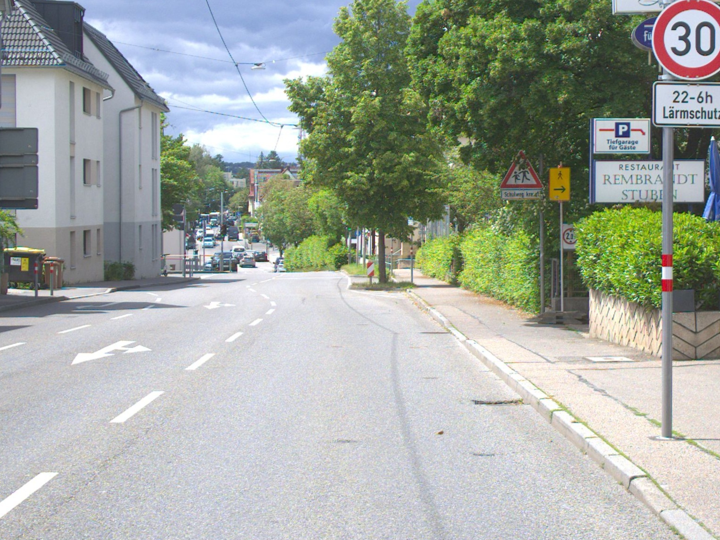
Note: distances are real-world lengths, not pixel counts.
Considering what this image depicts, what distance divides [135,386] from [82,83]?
146 ft

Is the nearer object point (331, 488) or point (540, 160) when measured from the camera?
point (331, 488)

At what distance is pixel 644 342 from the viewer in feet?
73.0

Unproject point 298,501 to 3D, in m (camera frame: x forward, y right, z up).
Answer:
(9.82, -0.37, -1.40)

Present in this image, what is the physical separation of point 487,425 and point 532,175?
17154mm

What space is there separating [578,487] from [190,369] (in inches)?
394

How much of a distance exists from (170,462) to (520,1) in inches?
726

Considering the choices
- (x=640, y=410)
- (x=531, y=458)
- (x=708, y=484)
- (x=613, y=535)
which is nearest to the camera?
(x=613, y=535)

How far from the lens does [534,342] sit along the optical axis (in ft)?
82.7

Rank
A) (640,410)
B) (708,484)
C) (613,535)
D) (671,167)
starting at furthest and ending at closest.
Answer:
1. (671,167)
2. (640,410)
3. (708,484)
4. (613,535)

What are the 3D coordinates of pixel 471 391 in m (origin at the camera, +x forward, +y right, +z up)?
(17.47, 1.21, -1.31)

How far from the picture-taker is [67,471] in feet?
35.7

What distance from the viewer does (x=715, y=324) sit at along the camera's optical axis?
19.2 meters

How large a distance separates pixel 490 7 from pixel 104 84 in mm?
38989

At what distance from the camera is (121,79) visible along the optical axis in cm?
6872

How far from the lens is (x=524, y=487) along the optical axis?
10.5 meters

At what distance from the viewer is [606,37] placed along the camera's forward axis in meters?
27.0

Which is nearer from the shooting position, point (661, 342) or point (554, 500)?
point (554, 500)

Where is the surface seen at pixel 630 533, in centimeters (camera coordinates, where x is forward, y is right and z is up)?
(877, 147, -142)

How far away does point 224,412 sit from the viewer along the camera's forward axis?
14.9 meters

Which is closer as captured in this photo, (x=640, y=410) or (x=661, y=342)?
(x=640, y=410)

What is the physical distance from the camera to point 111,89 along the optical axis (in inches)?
2652

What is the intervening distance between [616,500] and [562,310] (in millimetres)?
21541
